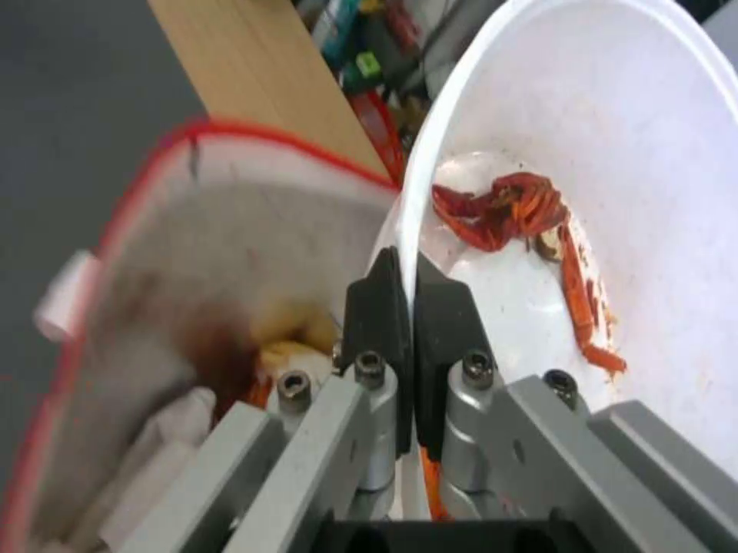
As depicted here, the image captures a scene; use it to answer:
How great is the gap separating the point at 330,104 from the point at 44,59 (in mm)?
372

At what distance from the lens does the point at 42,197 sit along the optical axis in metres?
0.35

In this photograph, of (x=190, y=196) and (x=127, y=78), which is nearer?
(x=190, y=196)

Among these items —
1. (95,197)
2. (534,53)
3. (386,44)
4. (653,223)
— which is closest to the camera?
(534,53)

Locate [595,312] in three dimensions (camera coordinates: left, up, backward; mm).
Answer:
(-133, -17, -219)

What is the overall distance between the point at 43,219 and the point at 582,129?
0.44 m

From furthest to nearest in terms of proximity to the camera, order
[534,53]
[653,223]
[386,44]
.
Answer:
[386,44]
[653,223]
[534,53]

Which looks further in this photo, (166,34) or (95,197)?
(166,34)

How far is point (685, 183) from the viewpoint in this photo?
0.19m

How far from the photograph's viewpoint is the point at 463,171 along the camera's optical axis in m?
0.20

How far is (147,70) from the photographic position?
44.8cm

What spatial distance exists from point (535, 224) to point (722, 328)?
3.92 inches

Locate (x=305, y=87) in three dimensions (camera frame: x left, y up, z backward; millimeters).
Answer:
(107, 230, -608)

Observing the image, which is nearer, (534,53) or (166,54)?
(534,53)

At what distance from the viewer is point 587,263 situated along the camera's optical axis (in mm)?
219

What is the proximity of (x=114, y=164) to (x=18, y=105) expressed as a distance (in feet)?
0.28

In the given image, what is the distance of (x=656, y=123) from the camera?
0.18m

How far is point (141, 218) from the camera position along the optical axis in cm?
15.0

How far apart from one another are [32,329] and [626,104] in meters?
0.45

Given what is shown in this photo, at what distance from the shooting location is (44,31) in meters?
0.39

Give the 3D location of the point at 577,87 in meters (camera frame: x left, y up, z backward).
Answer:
(-0.102, 0.069, -0.182)

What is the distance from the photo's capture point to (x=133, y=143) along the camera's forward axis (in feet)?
1.35

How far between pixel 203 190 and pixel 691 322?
254mm
